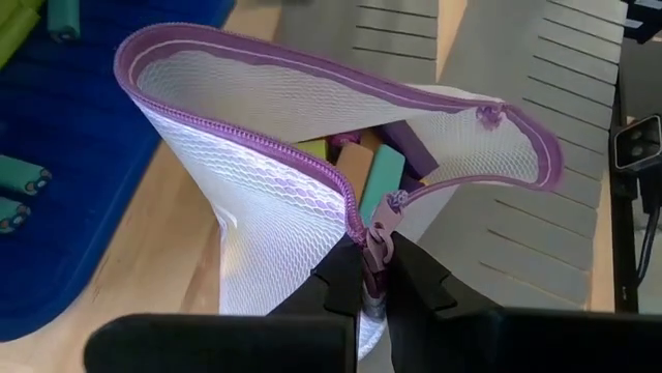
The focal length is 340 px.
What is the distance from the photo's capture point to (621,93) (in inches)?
15.16

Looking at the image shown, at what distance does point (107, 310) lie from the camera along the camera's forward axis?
27.0 cm

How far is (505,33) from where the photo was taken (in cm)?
40.5

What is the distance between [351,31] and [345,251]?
36.2 centimetres

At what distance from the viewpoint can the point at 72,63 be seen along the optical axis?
33.4cm

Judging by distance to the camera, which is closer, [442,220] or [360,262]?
[360,262]

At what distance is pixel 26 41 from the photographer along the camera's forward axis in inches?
13.45

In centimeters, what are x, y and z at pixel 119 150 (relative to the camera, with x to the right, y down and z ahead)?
(-19.8, -3.6, 30.7)

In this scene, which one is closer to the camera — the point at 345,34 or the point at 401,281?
the point at 401,281

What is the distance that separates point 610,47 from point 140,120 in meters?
0.545

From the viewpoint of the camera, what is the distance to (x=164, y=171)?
31.5 cm

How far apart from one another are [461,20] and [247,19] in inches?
10.17

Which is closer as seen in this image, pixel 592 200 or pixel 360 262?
pixel 360 262

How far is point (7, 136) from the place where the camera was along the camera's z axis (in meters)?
0.305

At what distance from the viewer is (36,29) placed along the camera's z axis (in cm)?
34.6

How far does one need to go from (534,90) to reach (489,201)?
0.153 metres

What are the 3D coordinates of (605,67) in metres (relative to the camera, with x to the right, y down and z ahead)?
(0.324, -0.145, 0.395)
